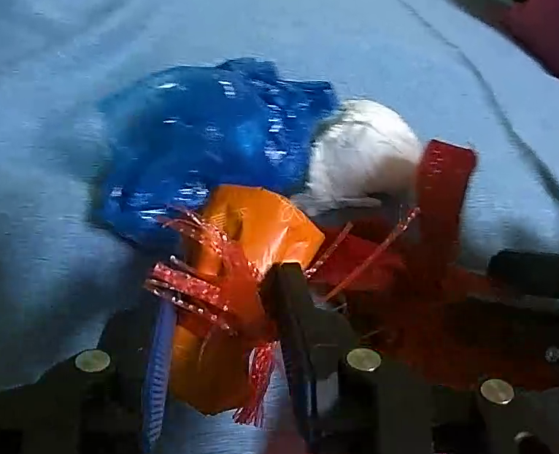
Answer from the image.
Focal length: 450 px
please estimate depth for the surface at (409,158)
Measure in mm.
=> 204 millimeters
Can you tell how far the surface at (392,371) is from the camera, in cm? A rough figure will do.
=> 8 centimeters
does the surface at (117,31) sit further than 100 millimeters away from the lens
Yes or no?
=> Yes
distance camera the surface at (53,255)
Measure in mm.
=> 160 millimeters
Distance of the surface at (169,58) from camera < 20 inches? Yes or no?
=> Yes
